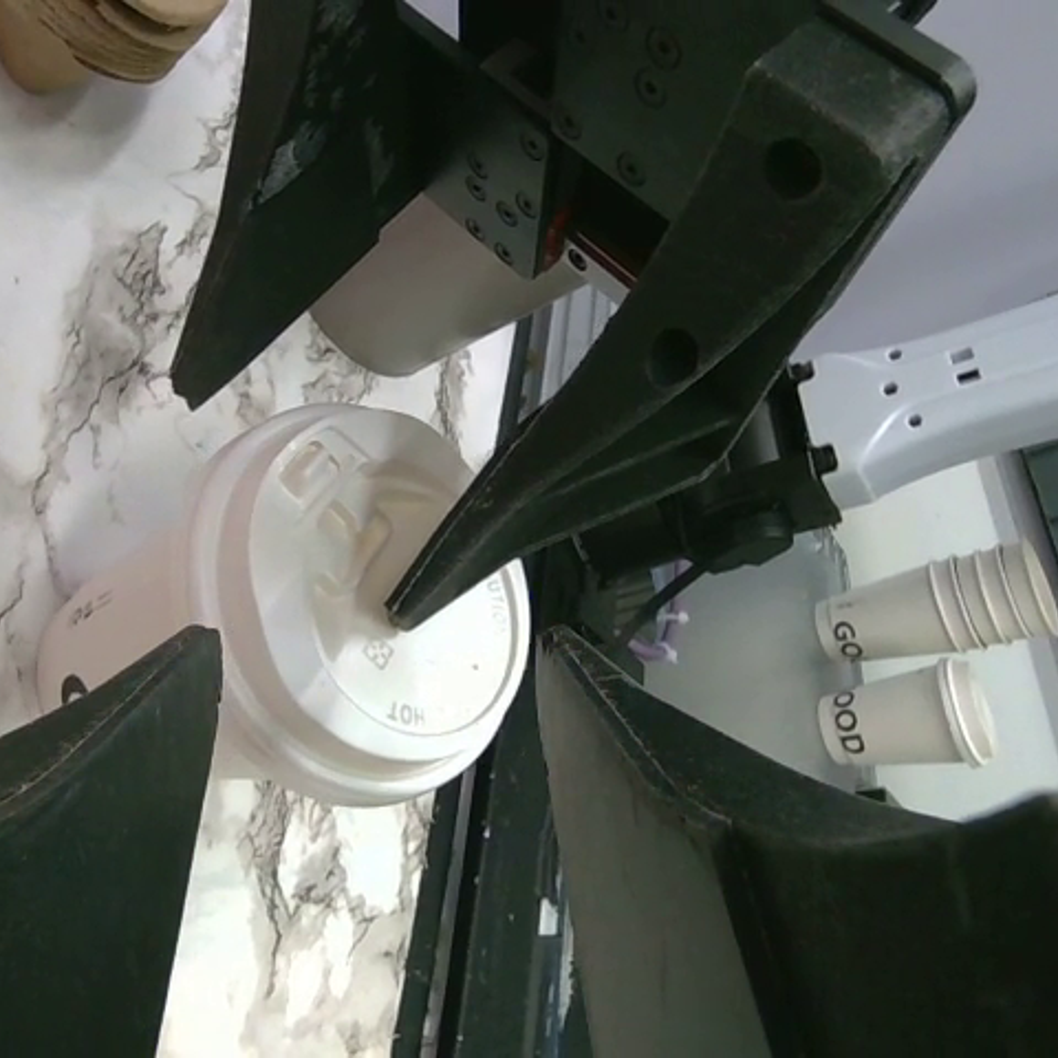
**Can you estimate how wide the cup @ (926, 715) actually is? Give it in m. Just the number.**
0.075

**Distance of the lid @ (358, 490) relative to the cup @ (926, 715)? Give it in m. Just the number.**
0.684

